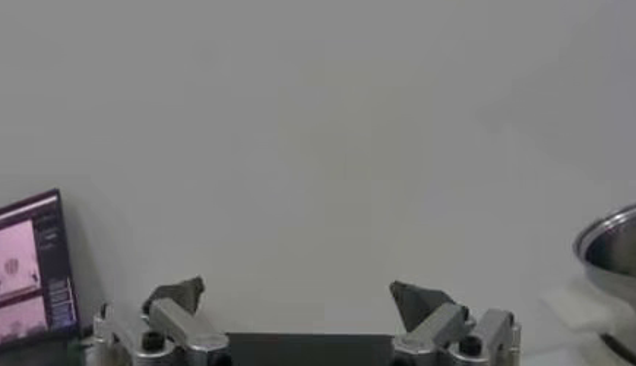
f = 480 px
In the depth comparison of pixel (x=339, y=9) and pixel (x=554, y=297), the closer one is pixel (x=554, y=297).
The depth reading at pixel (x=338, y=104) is 71.3 cm.
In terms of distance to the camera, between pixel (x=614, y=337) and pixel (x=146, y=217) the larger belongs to pixel (x=146, y=217).
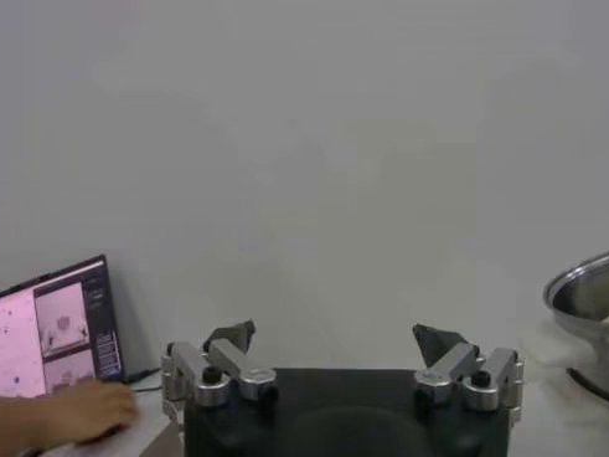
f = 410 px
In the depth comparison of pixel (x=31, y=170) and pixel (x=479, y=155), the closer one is pixel (x=479, y=155).
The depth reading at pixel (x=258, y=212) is 74.3 cm.
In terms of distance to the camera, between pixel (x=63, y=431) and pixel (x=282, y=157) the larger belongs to pixel (x=282, y=157).
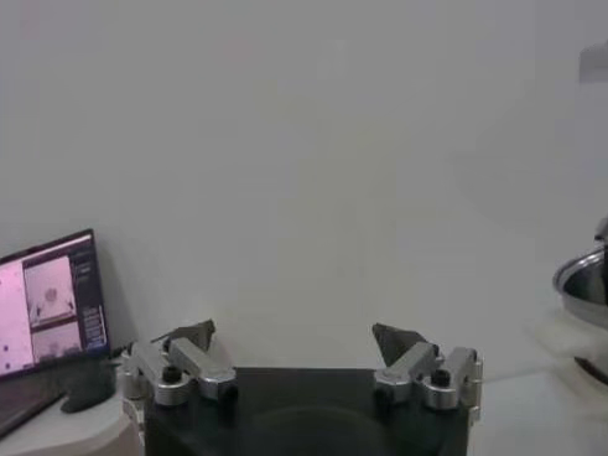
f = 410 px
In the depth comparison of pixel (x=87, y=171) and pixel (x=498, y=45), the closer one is pixel (x=498, y=45).
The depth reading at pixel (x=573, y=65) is 62.9 cm.
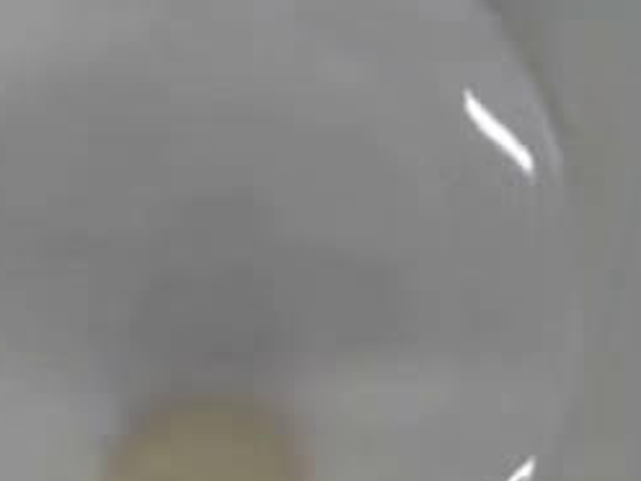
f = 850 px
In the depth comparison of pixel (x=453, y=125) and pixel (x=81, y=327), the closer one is pixel (x=81, y=327).
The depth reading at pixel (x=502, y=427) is 37.3 cm.
